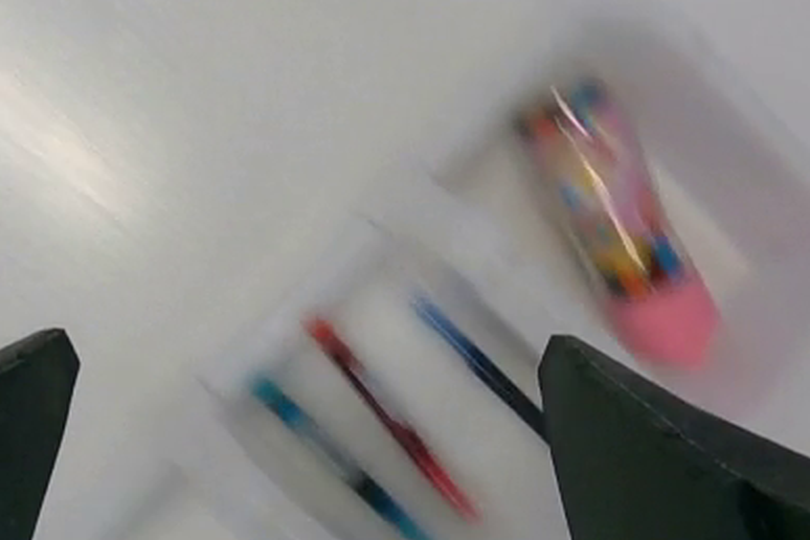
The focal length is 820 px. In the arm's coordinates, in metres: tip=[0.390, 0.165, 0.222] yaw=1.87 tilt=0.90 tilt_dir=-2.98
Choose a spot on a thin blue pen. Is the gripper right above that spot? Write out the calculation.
Thin blue pen: pixel (300, 421)
Where the gripper would land: (240, 301)
Gap right in the picture ~ 0.026 m
Gap up in the picture ~ -0.052 m
Picture right, in the arm's axes = (cos(yaw), sin(yaw)) = (cos(1.87), sin(1.87)) = (-0.295, 0.956)
Picture up, in the arm's axes = (-sin(yaw), cos(yaw)) = (-0.956, -0.295)
Move = gap right * picture right + gap up * picture up = 0.026 * (-0.295, 0.956) + (-0.052) * (-0.956, -0.295) = (0.042, 0.040) m
New position = tip + move = (0.390, 0.165) + (0.042, 0.040) = (0.432, 0.205) m
Distance to move = sqrt(0.042**2 + 0.040**2) = 0.058 m
Lined up (within 0.02 m)? 0.058 >= 0.02, so no
